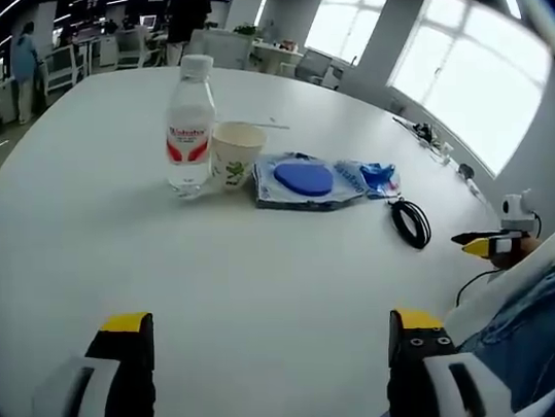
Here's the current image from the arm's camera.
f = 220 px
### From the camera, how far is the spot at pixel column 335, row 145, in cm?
~52 cm

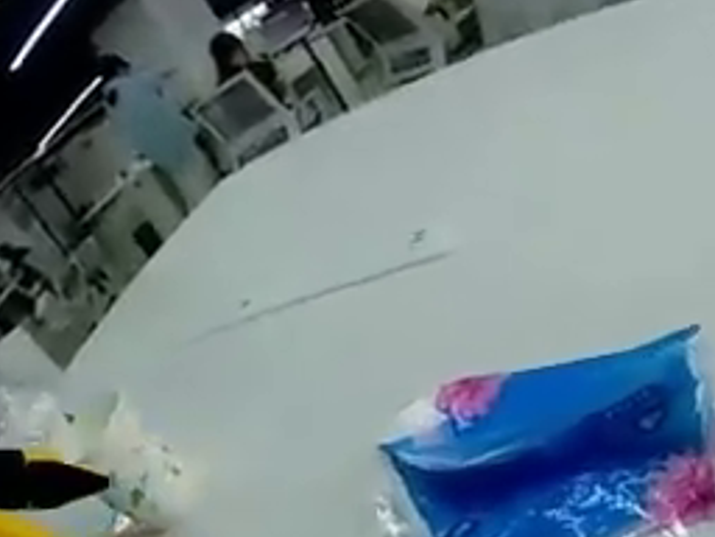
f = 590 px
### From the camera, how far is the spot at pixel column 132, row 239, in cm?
~498 cm

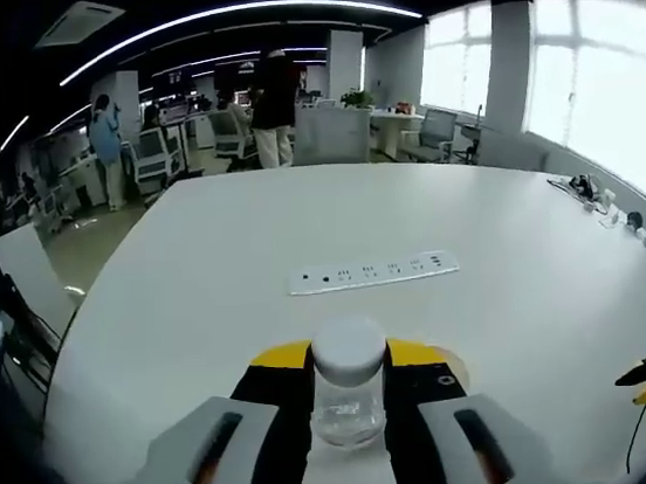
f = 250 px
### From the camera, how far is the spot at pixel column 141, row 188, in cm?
~234 cm

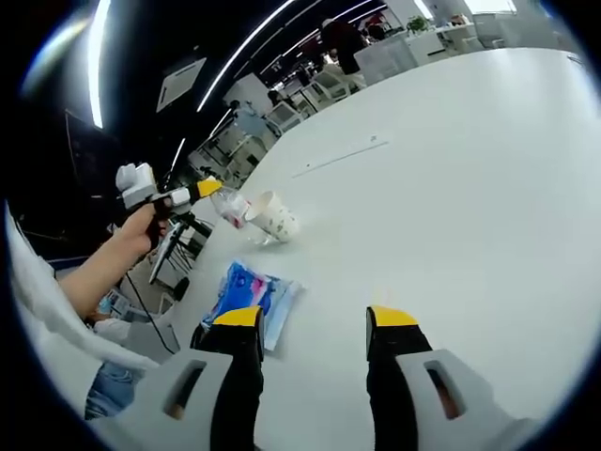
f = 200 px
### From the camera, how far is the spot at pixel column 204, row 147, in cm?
~480 cm

